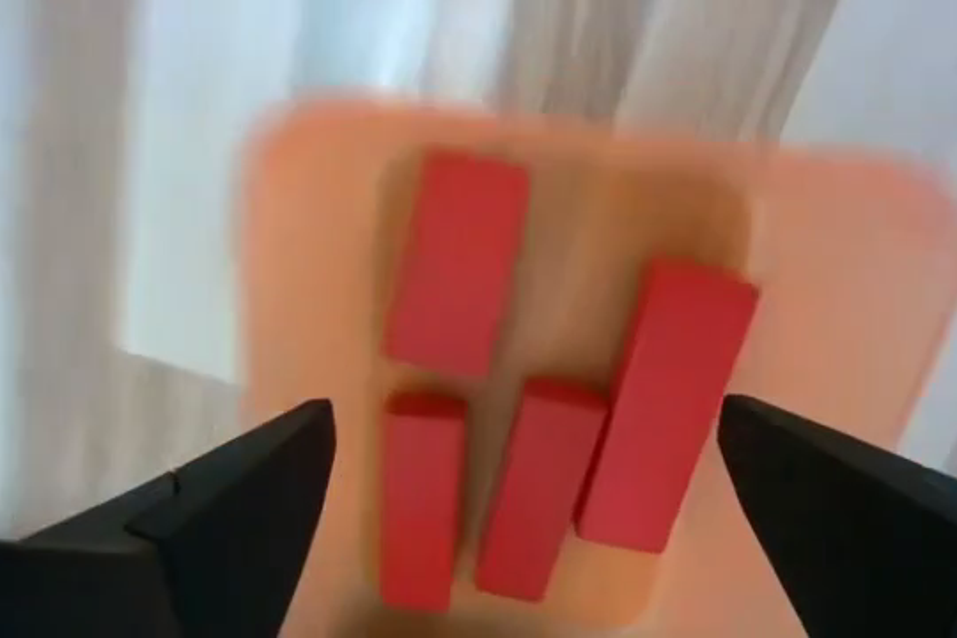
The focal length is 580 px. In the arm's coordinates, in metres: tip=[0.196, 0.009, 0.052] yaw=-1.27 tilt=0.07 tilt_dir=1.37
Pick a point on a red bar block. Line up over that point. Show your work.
Red bar block: pixel (560, 419)
Going straight down, the gripper lands at: (521, 321)
Gap right in the picture ≈ 0.012 m
Gap up in the picture ≈ -0.023 m
Picture right, in the arm's axes = (cos(yaw), sin(yaw)) = (cos(-1.27), sin(-1.27)) = (0.296, -0.955)
Picture up, in the arm's axes = (-sin(yaw), cos(yaw)) = (0.955, 0.296)
Move = gap right · picture right + gap up · picture up = 0.012 · (0.296, -0.955) + (-0.023) · (0.955, 0.296) = (-0.018, -0.018) m
New position = tip + move = (0.196, 0.009) + (-0.018, -0.018) = (0.178, -0.009) m
Length of the move = √((-0.018)² + (-0.018)²) = 0.025 m
Lined up before the move (within 0.02 m)? 0.025 ≥ 0.02, so no
